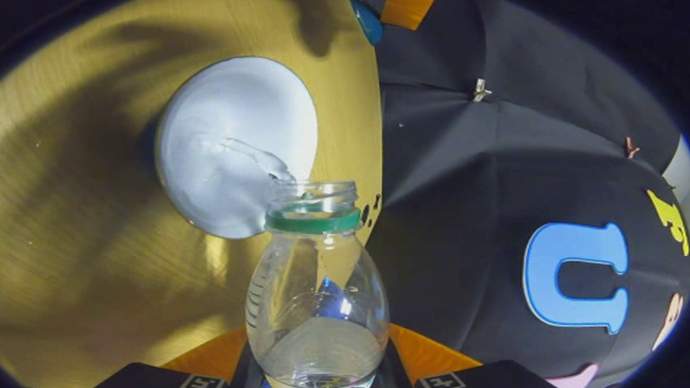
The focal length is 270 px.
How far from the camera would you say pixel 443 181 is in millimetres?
569

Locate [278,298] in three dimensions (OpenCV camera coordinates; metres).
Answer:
(-0.024, 0.043, 0.085)

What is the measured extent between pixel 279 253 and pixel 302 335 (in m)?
0.037

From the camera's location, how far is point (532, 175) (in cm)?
46.6

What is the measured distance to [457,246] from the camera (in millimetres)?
495

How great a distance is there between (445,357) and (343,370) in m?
0.043

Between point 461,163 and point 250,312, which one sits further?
point 461,163

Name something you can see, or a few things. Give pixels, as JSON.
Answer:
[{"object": "tilted water bottle", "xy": [318, 313]}]

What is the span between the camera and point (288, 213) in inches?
3.41

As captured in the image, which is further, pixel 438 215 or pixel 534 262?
pixel 438 215

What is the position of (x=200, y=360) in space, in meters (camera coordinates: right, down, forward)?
(-0.059, 0.077, 0.073)

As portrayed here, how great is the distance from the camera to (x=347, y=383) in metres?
0.079

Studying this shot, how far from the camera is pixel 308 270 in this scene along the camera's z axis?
8.6 cm

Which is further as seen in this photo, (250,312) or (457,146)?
(457,146)

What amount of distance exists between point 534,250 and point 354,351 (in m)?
0.510

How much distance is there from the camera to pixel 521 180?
1.563ft

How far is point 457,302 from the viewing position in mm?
448

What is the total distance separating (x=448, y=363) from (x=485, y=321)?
455 millimetres
